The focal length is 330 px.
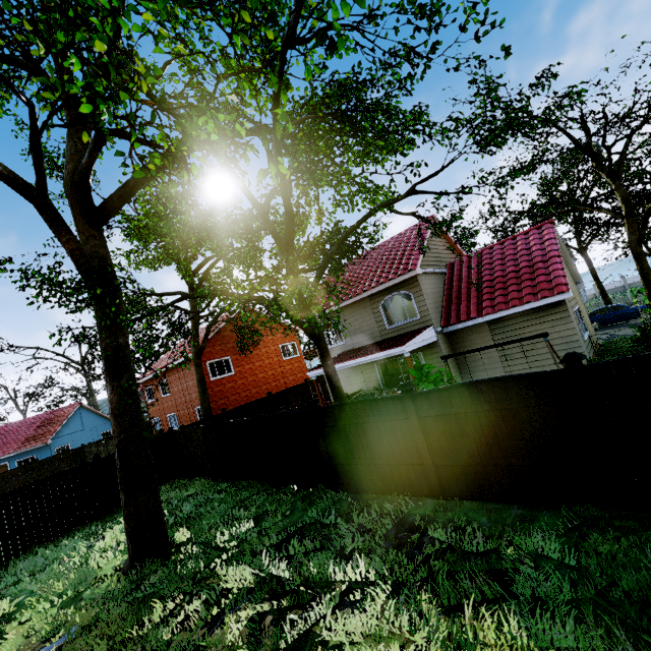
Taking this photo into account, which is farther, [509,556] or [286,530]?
[286,530]

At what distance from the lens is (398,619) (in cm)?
433

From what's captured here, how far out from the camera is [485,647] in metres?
3.62

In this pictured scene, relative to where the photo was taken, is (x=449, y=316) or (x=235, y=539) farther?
(x=449, y=316)

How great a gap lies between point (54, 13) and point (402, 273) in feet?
44.1

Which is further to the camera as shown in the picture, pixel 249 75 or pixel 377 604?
pixel 249 75

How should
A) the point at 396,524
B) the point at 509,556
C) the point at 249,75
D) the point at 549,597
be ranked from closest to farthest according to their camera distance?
the point at 549,597, the point at 509,556, the point at 396,524, the point at 249,75

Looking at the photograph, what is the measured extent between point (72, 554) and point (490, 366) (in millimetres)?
17300

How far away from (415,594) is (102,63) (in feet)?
51.3

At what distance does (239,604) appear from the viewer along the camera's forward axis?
563 cm

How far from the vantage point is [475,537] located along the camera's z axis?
5496mm

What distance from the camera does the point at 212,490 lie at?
12.2 metres

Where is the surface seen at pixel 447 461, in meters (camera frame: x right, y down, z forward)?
(2.50, 2.79, 6.69)

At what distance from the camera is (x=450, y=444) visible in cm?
661

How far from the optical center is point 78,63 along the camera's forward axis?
4762 mm

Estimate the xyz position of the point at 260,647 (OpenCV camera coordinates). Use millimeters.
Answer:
(-888, 4428, 4477)

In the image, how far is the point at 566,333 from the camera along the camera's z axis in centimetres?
1301

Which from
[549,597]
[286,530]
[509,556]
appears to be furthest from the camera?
[286,530]

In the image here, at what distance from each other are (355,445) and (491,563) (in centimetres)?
387

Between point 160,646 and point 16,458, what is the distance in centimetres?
3989

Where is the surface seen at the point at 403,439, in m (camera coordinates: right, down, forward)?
(1.76, 2.58, 7.34)

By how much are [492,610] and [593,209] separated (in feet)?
63.6

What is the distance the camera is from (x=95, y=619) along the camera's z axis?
6512mm
